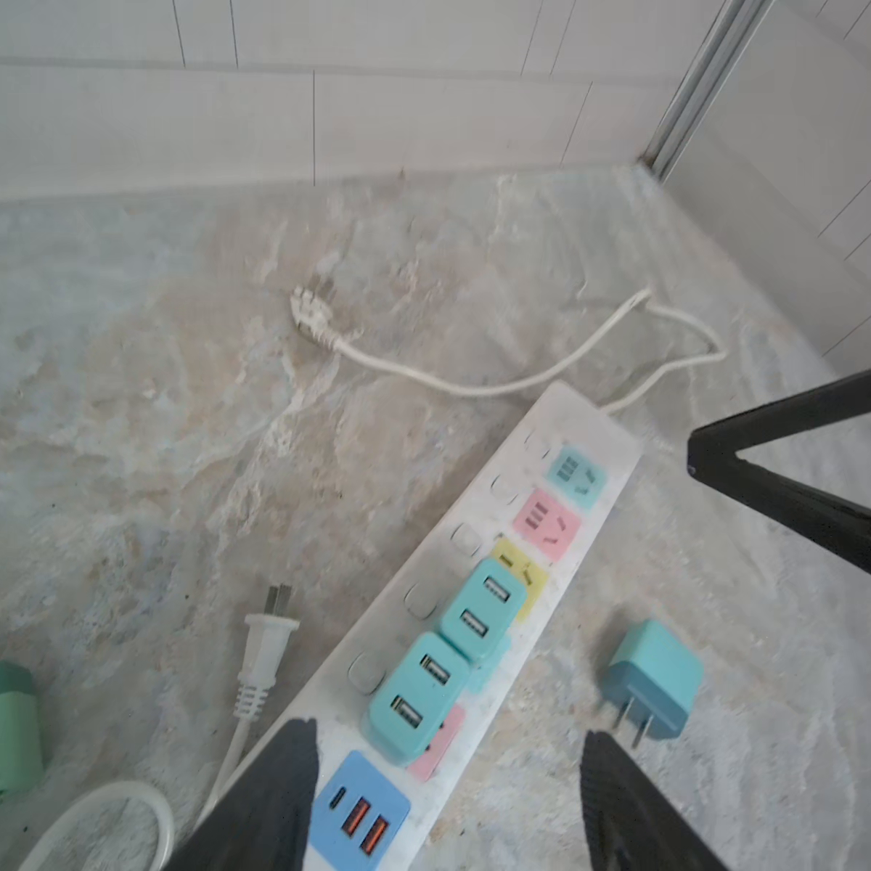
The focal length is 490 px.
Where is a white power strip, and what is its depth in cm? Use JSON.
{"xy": [566, 443], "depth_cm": 32.5}
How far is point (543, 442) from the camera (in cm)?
31.9
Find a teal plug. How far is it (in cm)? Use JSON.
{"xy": [653, 679], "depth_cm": 26.4}
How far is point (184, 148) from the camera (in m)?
0.389
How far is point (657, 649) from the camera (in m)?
0.274
